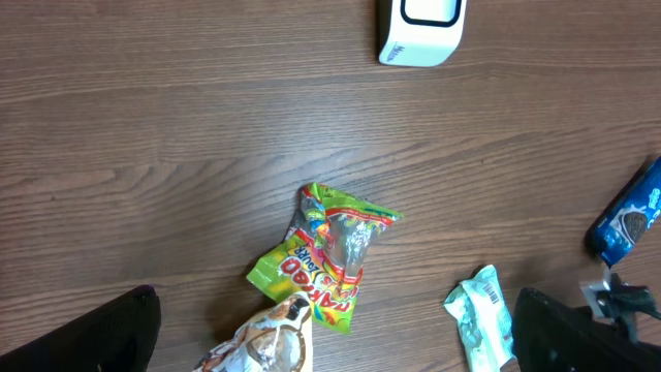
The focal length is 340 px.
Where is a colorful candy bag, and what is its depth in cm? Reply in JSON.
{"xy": [313, 264], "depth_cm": 36.8}
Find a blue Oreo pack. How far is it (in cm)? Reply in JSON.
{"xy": [627, 221], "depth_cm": 46.7}
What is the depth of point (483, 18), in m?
0.469
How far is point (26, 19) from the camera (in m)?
0.359
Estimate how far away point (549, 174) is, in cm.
47.9
